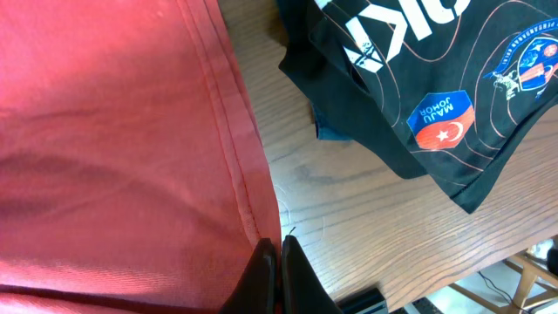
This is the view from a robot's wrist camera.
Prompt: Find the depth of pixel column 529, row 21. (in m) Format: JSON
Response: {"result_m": 0.149}

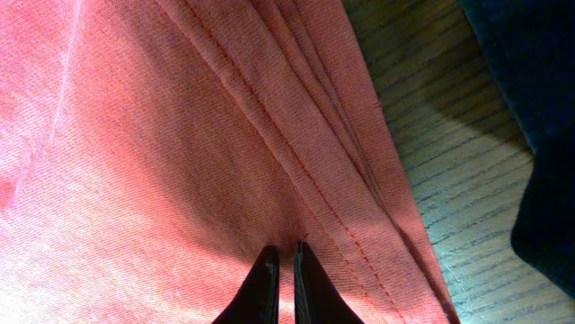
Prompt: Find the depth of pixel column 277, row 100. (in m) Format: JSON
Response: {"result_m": 0.081}

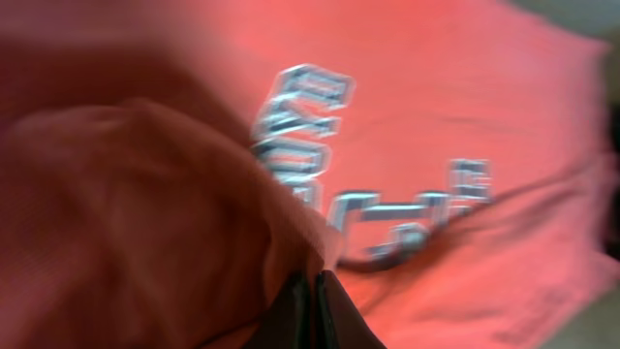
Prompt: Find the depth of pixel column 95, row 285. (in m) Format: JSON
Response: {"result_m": 0.117}

